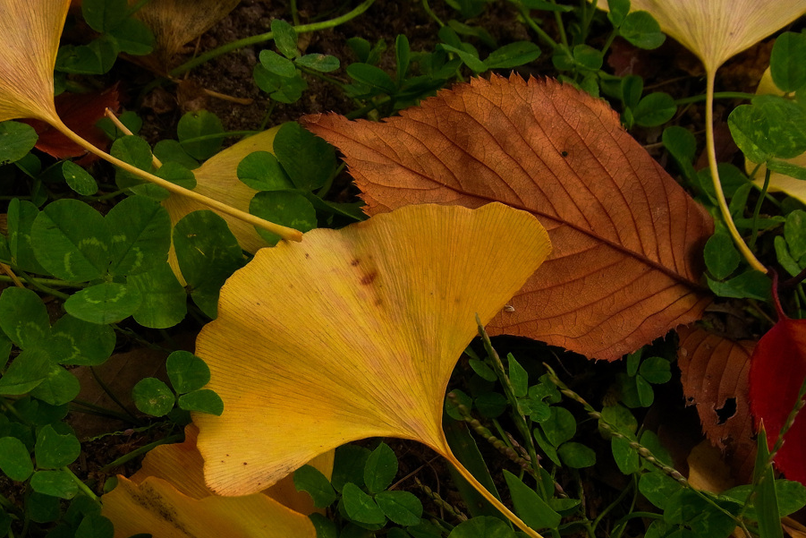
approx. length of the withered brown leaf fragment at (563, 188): 3.1 inches.
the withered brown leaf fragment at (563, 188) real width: 1.8 inches.
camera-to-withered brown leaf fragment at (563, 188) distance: 8.4 inches.
